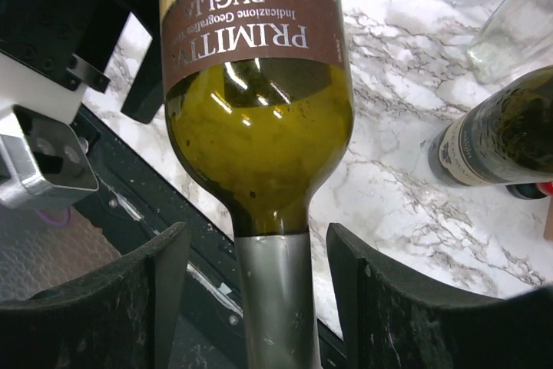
(1) Am I, at my fingertips, closer than 8 centimeters to the bottle at column 521, row 141? Write 1 for yes and 0 for no.
Solution: 0
